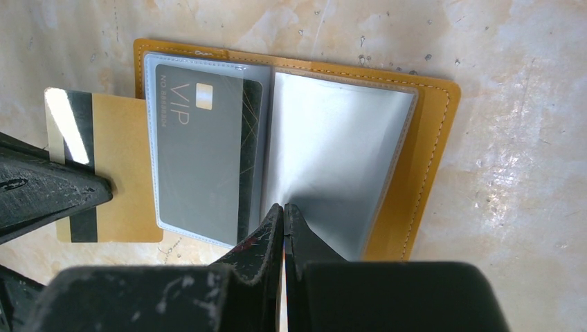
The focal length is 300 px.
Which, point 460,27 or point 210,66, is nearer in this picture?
point 460,27

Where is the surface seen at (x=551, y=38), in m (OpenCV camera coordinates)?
(0.084, -0.042, 0.097)

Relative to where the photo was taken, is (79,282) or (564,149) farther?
(564,149)

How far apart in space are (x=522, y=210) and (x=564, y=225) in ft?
0.046

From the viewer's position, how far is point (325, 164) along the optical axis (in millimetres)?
131

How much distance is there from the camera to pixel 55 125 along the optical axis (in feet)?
0.471

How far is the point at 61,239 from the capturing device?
6.43 inches

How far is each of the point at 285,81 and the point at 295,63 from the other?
1.0cm

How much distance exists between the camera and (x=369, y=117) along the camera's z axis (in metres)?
0.118

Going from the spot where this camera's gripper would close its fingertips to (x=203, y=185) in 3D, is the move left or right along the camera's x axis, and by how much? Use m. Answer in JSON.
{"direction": "left", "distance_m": 0.041}

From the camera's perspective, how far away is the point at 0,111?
243 mm

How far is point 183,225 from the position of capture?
0.161 meters

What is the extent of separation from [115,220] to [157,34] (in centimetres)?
10.5

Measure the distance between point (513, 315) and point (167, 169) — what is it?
17.2 centimetres

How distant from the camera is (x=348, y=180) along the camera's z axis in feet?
0.423

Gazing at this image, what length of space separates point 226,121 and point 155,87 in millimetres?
40

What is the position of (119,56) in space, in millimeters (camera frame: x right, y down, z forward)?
(-102, -66, 174)

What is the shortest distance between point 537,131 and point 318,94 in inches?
3.17

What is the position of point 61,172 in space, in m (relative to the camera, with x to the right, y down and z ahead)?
(-0.113, 0.002, 0.144)

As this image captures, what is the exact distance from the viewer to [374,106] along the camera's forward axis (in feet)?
0.381

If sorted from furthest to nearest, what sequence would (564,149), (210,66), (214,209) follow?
(214,209) > (210,66) > (564,149)

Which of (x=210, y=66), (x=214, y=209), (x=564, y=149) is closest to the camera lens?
(x=564, y=149)

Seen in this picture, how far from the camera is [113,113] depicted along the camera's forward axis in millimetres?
148

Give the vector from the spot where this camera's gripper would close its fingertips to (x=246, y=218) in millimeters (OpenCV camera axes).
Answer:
(-20, 5, 1)

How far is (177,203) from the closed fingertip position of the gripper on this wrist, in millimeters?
58

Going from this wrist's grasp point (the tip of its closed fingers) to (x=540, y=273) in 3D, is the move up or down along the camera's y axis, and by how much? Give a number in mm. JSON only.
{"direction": "down", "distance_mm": 21}
